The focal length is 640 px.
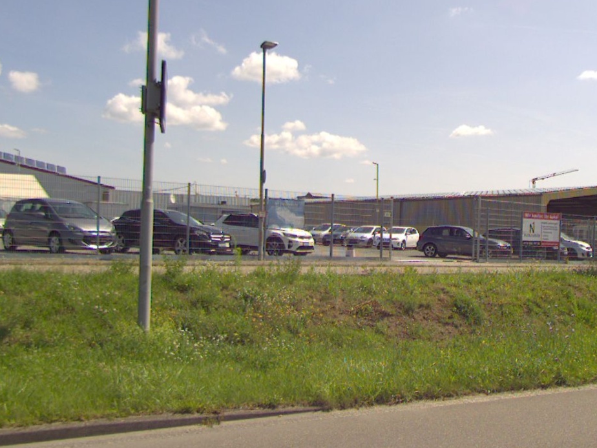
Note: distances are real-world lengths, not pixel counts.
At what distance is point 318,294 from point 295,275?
2.43 feet

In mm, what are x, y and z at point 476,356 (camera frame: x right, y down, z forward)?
(2115, 1513, 7333)

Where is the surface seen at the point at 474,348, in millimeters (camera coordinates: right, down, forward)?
(2277, 1555, 8002)

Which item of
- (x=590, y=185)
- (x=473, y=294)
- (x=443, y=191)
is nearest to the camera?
(x=473, y=294)

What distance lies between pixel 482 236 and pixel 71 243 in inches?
604

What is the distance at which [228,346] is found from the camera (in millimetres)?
7630

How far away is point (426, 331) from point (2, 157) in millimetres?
65303

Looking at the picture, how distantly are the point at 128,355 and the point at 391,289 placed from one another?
4749 millimetres

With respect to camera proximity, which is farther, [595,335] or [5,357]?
[595,335]

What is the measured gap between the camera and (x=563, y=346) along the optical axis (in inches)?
293

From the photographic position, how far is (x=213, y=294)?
8.77 metres

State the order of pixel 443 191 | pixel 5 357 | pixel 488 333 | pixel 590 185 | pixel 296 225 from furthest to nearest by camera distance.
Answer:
pixel 443 191 > pixel 590 185 > pixel 296 225 > pixel 488 333 > pixel 5 357

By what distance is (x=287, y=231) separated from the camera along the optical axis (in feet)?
72.7

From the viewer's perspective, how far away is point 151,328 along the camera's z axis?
736 centimetres

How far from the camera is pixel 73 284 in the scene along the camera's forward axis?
8.19m

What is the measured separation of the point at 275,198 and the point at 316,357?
1358 centimetres

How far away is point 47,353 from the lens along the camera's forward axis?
6.47m

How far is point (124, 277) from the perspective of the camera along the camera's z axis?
8745 mm

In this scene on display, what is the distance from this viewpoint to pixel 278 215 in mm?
20621

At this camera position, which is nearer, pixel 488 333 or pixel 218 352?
pixel 218 352

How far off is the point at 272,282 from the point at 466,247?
1928 cm

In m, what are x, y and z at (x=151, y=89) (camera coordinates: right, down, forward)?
(-1.55, -1.37, 7.02)
